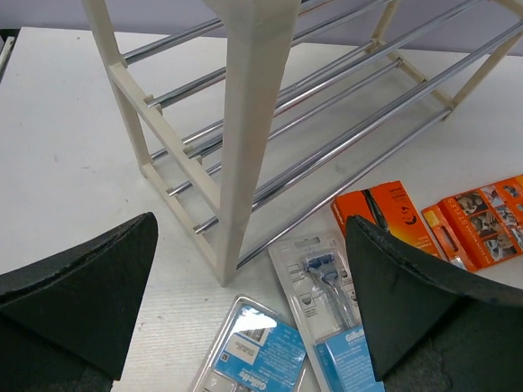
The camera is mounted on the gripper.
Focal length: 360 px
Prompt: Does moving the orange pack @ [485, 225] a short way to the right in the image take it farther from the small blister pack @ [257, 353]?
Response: yes

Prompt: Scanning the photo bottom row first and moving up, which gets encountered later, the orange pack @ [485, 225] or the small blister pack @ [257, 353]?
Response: the orange pack

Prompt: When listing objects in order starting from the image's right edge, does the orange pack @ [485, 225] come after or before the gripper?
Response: before

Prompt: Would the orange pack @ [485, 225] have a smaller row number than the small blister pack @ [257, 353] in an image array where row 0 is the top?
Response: yes

